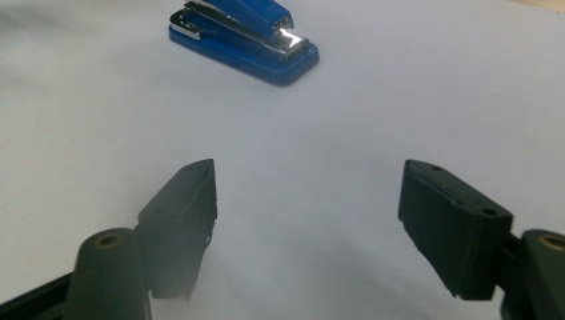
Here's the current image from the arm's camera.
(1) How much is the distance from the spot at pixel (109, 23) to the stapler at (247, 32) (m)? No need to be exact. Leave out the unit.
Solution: 0.16
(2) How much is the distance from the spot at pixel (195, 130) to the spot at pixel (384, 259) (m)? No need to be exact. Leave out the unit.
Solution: 0.13
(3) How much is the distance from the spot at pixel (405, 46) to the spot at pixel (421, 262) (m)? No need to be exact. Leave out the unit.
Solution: 0.18
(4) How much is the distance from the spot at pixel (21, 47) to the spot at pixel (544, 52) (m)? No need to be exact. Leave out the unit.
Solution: 0.44
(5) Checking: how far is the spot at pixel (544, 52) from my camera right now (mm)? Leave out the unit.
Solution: 224
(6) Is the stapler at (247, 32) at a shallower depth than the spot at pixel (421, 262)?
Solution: no
